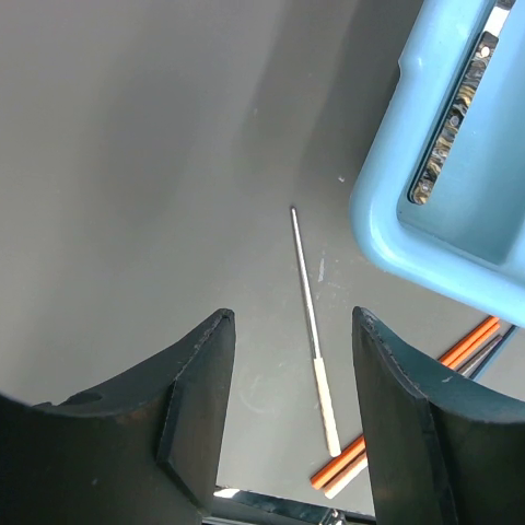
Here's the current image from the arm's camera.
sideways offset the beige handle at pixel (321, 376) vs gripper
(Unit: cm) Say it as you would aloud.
two centimetres to the right
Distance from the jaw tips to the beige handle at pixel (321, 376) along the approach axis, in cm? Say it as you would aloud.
five centimetres
